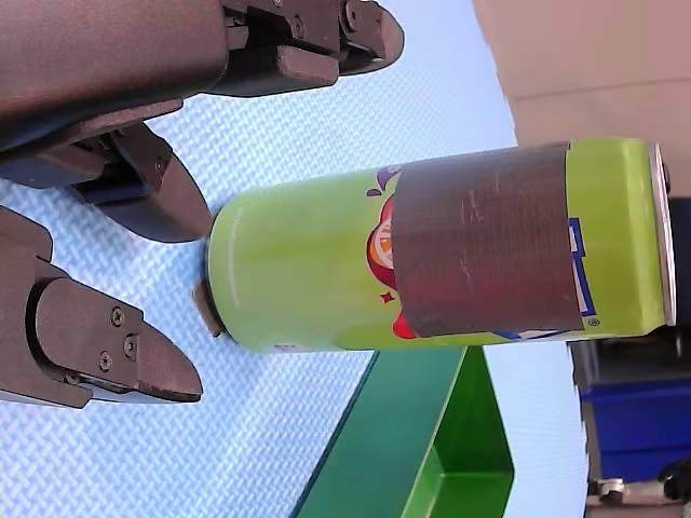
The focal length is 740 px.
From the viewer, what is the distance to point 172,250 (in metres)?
0.217

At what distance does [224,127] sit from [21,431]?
0.420 ft

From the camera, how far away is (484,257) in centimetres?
17.7

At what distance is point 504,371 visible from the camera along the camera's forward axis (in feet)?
1.705

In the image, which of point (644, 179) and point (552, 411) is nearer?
point (644, 179)

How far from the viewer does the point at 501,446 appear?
356 millimetres

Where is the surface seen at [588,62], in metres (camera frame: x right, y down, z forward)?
(0.939, -0.747, 2.025)

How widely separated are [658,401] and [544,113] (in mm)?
1283

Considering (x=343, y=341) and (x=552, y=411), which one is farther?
(x=552, y=411)

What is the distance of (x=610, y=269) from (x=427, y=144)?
257 millimetres

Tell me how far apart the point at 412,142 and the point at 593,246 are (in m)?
0.236

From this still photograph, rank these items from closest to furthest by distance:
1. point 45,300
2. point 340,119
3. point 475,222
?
point 45,300 < point 475,222 < point 340,119

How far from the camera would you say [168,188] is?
0.170 meters

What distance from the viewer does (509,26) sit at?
2095mm

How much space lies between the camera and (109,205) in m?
0.174

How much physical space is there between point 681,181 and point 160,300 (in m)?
2.332

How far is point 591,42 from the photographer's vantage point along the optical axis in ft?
6.513

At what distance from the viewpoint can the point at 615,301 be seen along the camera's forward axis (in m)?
0.164

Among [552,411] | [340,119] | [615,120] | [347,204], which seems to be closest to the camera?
[347,204]

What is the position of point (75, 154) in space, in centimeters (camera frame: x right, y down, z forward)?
(-4.5, -2.9, 14.1)

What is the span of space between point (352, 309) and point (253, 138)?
0.291 ft

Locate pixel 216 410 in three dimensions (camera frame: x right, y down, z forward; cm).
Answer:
(-2.5, 3.6, 22.8)
